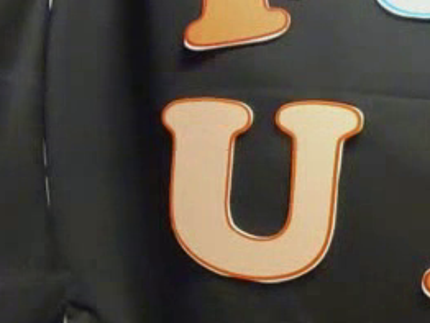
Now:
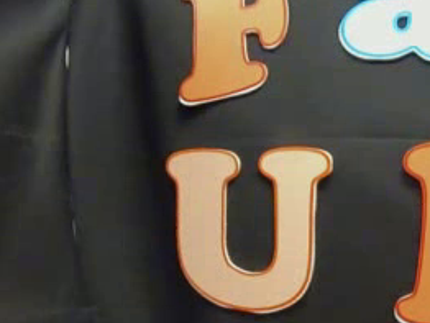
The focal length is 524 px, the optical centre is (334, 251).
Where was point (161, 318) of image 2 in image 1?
[140, 287]
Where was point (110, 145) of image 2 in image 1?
[94, 91]
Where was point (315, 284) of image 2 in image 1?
[333, 252]
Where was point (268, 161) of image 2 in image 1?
[287, 114]
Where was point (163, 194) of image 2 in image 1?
[154, 147]
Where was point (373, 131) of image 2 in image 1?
[405, 92]
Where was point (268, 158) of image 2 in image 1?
[288, 111]
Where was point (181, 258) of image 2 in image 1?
[174, 219]
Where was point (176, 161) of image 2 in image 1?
[175, 110]
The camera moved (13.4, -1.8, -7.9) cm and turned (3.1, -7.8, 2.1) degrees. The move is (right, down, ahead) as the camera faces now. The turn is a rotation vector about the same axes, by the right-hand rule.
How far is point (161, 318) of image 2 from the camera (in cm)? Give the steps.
Match in image 1: (140, 287)
Lens distortion: too large to triangulate
Depth: about 101.6 cm
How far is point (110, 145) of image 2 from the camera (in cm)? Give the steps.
Match in image 1: (94, 91)
Lens distortion: too large to triangulate
Depth: about 97.1 cm
